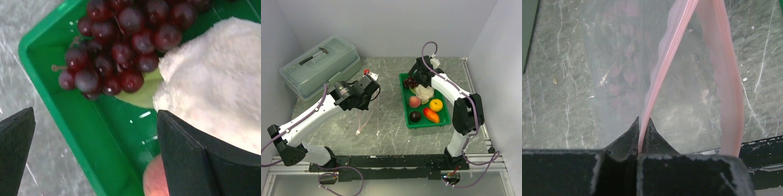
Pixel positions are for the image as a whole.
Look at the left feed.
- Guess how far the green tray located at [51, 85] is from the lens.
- 237 millimeters.
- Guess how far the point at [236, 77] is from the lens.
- 157 millimeters.
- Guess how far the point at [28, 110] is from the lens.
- 135 millimeters.
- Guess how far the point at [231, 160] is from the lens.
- 73 millimeters.
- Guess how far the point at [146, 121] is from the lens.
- 270 millimeters.
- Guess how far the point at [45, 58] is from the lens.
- 246 millimeters.
